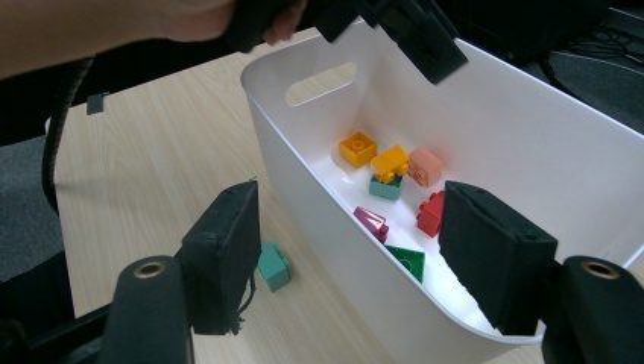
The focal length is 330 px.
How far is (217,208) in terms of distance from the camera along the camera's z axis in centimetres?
8.5

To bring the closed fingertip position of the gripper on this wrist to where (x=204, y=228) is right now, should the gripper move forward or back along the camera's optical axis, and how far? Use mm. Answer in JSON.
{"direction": "back", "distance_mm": 37}

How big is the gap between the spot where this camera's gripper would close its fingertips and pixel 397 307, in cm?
9.6

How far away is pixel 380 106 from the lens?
376 mm

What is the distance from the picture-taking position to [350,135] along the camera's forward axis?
1.302ft

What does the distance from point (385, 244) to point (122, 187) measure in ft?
0.987

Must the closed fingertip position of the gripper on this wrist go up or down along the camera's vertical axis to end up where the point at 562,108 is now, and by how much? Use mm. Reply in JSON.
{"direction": "up", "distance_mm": 61}

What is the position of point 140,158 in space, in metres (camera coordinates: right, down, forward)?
(-0.222, -0.030, 0.405)

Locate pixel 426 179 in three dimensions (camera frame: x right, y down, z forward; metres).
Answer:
(0.110, -0.003, 0.342)

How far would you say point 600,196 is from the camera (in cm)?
22.6

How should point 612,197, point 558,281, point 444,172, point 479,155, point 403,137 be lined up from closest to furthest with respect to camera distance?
point 558,281
point 612,197
point 479,155
point 444,172
point 403,137

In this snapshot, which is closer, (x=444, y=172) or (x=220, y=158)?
(x=444, y=172)

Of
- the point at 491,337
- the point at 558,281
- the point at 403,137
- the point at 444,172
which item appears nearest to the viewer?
the point at 558,281

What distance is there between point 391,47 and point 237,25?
7.00 inches

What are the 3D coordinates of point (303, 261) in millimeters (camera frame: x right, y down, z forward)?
(-17, 75, 312)

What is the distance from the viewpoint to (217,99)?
0.477 metres

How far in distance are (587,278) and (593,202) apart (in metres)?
0.223

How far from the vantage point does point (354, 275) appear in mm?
223

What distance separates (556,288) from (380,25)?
0.154 m

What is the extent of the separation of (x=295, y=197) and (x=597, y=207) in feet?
0.712

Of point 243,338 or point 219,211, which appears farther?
point 243,338

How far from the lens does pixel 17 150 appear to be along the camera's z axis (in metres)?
1.317

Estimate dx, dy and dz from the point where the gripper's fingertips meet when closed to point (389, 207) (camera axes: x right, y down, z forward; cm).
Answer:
(6.3, 1.7, 23.1)

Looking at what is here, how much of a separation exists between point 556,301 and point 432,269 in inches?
9.73

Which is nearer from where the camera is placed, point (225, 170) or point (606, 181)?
point (606, 181)

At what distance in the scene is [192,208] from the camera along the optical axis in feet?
1.164

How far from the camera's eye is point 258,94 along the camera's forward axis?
283mm
